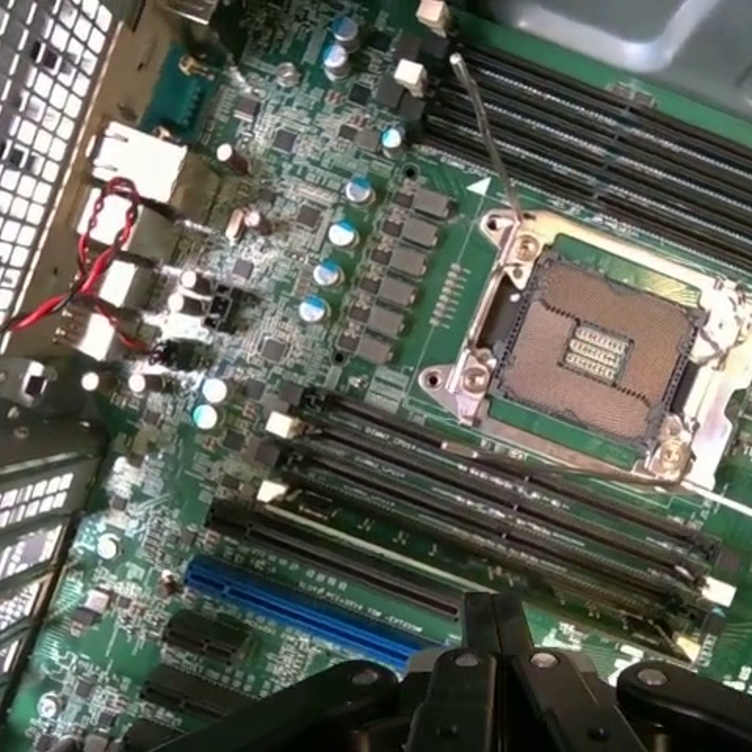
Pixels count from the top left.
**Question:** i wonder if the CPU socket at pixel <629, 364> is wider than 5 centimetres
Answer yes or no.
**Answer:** yes

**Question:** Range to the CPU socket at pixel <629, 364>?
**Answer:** Somewhere near 20.7 centimetres.

